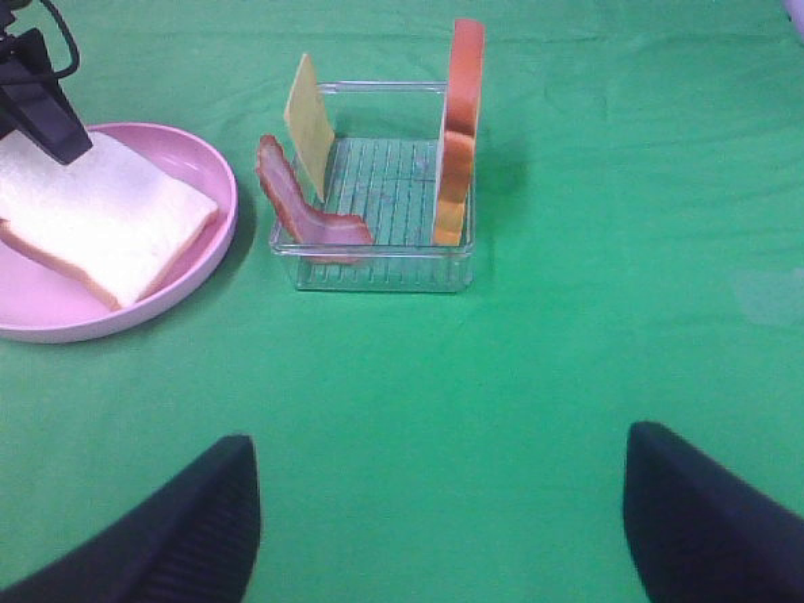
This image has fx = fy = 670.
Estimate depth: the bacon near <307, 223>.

48.9 centimetres

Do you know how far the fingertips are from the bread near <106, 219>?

43.6 centimetres

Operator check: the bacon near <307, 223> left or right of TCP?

left

